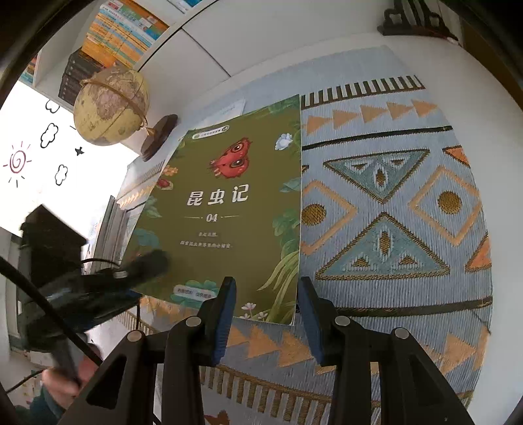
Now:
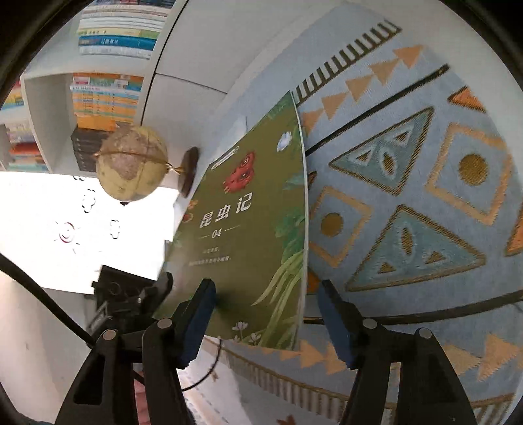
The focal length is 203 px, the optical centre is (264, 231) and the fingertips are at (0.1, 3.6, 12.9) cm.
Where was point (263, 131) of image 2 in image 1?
[260, 121]
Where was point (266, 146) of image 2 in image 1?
[263, 139]
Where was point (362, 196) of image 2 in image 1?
[350, 197]
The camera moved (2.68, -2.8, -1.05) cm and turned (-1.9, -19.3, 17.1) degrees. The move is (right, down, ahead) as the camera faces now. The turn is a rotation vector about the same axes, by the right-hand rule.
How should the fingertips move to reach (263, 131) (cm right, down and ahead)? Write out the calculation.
Match in image 1: (260, 121)
Lens distortion: too large to triangulate
Estimated depth ≈ 19.7 cm
Right of the camera ≈ -0.1 cm
Down from the camera ≈ -10.7 cm
Offset = (right, down, depth) − fingertips = (-0.1, -10.7, 19.7) − (0.1, 3.6, 12.9) = (-0.2, -14.3, 6.8) cm
Between the fingers? no
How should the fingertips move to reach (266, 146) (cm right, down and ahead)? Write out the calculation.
Match in image 1: (263, 139)
Lens distortion: too large to triangulate
Estimated depth ≈ 18.1 cm
Right of the camera ≈ 0.3 cm
Down from the camera ≈ -8.1 cm
Offset = (right, down, depth) − fingertips = (0.3, -8.1, 18.1) − (0.1, 3.6, 12.9) = (0.2, -11.7, 5.2) cm
Between the fingers? no
